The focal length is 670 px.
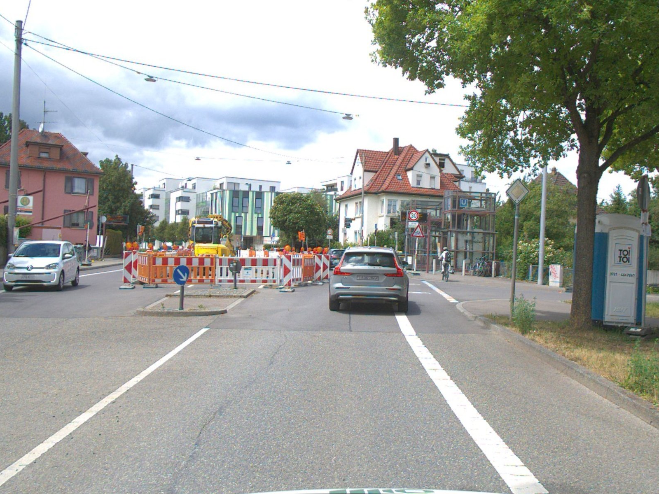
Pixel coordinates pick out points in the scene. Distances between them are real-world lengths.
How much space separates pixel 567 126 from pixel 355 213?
6382cm

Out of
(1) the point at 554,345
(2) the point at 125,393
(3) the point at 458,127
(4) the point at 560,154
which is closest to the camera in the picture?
(2) the point at 125,393

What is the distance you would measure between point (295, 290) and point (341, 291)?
25.1ft

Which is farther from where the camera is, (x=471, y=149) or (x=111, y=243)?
(x=111, y=243)

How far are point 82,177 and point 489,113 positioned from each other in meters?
52.1

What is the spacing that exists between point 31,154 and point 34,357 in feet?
182

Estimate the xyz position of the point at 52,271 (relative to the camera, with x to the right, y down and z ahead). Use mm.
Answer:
(-8516, 711, 20682)

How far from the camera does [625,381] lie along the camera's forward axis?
7.00 m

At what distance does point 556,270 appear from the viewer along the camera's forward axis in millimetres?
34279

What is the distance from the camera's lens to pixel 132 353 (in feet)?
30.7

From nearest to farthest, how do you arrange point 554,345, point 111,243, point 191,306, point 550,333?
point 554,345 < point 550,333 < point 191,306 < point 111,243

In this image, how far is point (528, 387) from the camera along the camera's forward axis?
7.34 meters

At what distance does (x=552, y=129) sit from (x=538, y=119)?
9.76 feet

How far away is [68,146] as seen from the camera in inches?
2459

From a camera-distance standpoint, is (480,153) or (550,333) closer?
(550,333)

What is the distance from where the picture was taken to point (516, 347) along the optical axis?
10.3m

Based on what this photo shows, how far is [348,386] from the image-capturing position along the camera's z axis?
7287mm

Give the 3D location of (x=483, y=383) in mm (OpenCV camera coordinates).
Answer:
(1737, 1468, 7455)

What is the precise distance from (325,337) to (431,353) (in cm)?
226

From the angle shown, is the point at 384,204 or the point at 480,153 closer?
the point at 480,153

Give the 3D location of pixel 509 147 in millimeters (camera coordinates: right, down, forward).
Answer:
(4432, -2334, 16259)

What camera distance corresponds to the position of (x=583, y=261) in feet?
40.6

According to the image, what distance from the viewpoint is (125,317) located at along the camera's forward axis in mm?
13920
